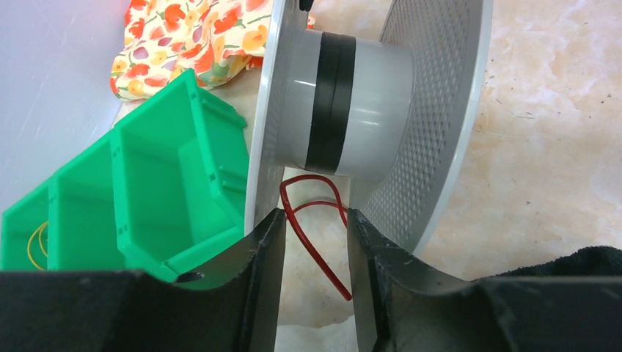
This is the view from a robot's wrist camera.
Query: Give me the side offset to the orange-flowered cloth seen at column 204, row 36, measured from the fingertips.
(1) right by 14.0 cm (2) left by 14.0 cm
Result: (2) left by 14.0 cm
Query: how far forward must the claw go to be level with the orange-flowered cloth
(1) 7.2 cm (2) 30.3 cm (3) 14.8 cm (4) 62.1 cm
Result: (2) 30.3 cm
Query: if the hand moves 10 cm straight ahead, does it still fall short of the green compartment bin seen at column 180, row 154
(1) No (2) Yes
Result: (2) Yes
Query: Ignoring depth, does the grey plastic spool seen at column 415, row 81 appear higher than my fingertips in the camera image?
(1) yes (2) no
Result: (1) yes
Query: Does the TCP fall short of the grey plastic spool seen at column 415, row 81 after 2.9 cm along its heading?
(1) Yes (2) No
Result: (1) Yes
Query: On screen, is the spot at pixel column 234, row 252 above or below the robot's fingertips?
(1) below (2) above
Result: (1) below
